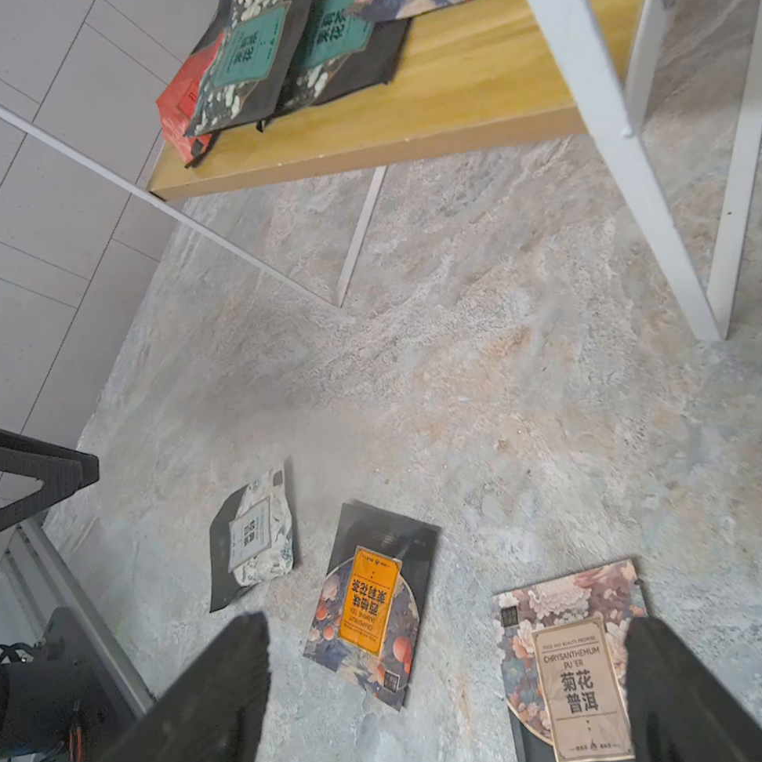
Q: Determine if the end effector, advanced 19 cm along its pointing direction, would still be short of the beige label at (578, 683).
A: no
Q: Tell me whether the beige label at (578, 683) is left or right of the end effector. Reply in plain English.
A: The answer is right.
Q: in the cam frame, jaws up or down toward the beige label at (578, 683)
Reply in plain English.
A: I'd say down.
